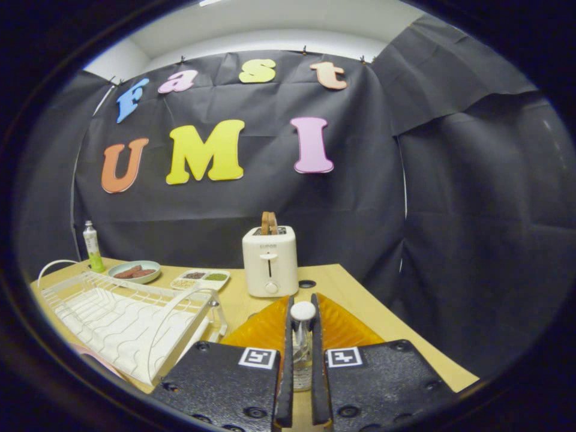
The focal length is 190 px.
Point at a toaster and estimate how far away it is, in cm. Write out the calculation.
Position in the image: (270, 258)
Endpoints: (243, 263), (296, 260)
Size in pixels = sqrt((296 - 243)^2 + (263 - 260)^2) = 53 px
Actual size ≈ 11.6 cm
Depth = focal length * actual size / size in pixels = 190 * 11.6 / 53 = 41.6 cm
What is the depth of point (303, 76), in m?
0.728
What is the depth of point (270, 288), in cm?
38.9
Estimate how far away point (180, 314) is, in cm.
27.6
